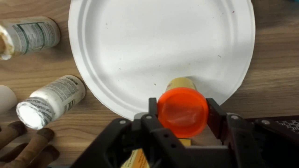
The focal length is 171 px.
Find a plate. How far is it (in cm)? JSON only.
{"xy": [151, 30], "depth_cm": 21.0}
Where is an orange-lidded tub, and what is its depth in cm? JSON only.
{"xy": [183, 112], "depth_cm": 15.3}
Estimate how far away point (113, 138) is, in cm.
10.0
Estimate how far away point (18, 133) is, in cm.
34.1
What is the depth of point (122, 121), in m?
0.12
